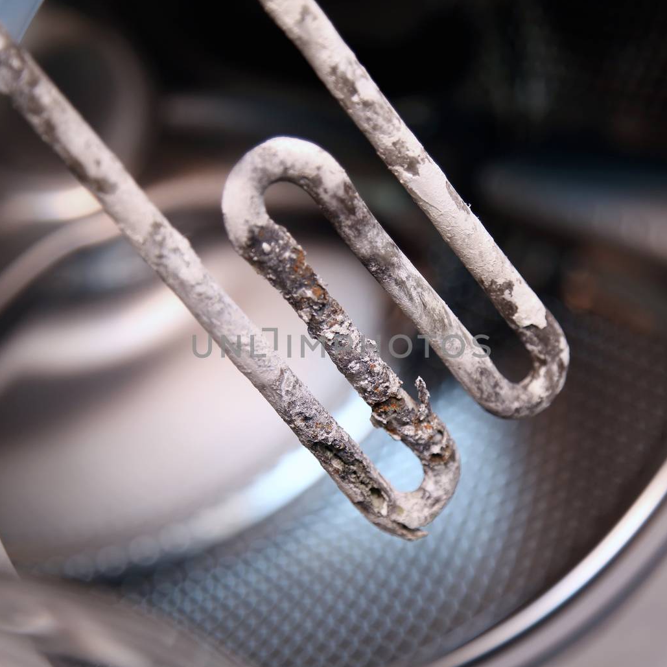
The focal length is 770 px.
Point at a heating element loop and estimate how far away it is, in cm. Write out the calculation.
Pixel: (378, 264)
Edge pixels: (233, 170), (546, 404)
Span in pixels = sqrt((546 - 233)**2 + (404 - 170)**2) = 391 px
Real span ~ 6.5 cm
Depth = focal length * real span / span in pixels = 770 * 6.5 / 391 = 12.8 cm
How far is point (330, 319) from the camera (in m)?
0.13
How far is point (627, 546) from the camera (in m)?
0.18
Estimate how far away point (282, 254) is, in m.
0.12
